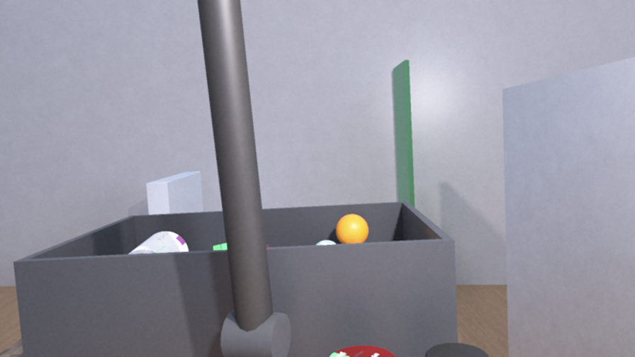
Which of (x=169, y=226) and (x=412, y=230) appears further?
(x=169, y=226)

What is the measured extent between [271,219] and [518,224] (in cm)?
67.6

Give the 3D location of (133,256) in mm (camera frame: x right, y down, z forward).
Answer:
(-250, 106, 669)

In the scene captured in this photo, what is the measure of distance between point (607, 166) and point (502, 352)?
1710 mm

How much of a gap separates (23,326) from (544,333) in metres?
1.09

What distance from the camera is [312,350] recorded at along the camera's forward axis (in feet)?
2.21

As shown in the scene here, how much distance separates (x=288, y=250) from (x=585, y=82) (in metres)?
0.70

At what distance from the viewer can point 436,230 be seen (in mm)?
728

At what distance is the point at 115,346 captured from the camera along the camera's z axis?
0.68 metres

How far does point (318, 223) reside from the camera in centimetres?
105.0

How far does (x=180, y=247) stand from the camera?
0.79m

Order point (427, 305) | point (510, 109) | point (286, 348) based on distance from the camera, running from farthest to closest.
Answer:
point (510, 109) → point (427, 305) → point (286, 348)

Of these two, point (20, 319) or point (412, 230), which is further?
point (412, 230)

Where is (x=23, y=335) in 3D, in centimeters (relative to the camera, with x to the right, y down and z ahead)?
(-40.7, 21.7, 68.2)

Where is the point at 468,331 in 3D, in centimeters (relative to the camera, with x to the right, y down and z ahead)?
(80.0, 81.2, 261.7)

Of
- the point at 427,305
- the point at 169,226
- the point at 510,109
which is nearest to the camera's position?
the point at 427,305

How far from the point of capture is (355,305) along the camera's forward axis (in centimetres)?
66.7

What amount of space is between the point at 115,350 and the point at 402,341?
0.40 metres

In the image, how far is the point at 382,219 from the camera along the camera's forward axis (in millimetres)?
1047

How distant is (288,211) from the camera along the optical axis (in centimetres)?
105.0

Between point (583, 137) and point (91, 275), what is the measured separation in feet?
3.00

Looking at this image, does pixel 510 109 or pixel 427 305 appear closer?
pixel 427 305

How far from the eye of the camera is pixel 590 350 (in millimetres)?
996
